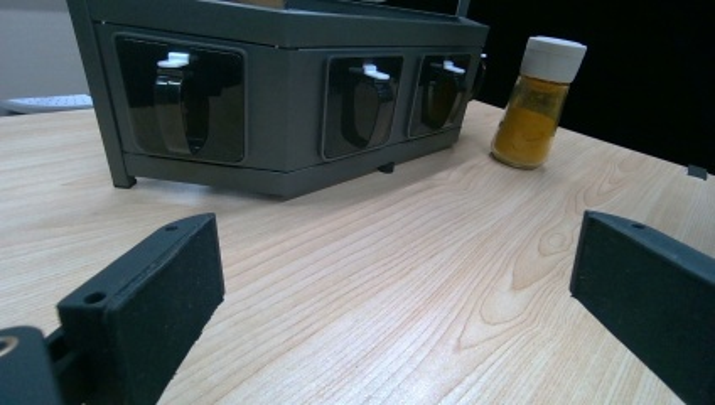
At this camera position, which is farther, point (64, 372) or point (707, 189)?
point (707, 189)

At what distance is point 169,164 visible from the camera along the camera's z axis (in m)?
0.299

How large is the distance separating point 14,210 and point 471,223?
0.337m

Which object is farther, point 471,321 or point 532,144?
point 532,144

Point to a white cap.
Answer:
[553, 59]

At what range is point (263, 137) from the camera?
284 mm

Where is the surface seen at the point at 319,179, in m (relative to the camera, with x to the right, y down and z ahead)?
(-0.033, -0.021, 0.321)

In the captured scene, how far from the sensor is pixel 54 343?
0.055 metres

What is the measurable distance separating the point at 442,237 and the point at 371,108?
0.392 ft

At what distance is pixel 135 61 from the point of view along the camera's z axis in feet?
0.838

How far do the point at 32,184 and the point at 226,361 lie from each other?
0.807 feet

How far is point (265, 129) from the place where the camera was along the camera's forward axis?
280mm

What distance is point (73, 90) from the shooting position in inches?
49.27

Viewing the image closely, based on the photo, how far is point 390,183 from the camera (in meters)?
0.353

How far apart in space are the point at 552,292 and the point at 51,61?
154.8 cm

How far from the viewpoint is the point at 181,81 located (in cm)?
24.0

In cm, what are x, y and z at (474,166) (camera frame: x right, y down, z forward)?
(13.6, -4.3, 42.7)
